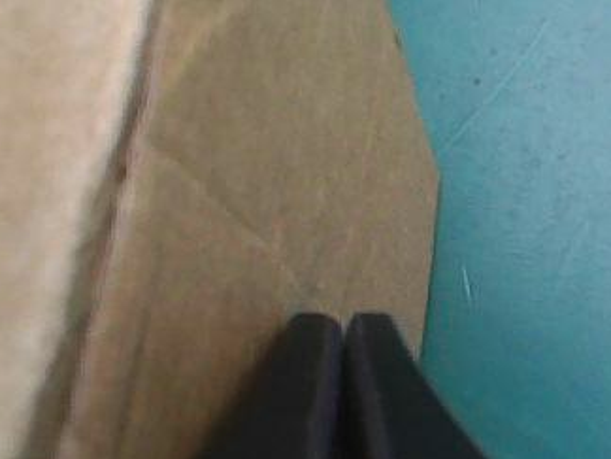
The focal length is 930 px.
<question>Give me the in-plane correction for aiming the gripper at the box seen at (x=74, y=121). [inches] Number only. Positive means right and up.</question>
<answer>-0.9, 1.8</answer>
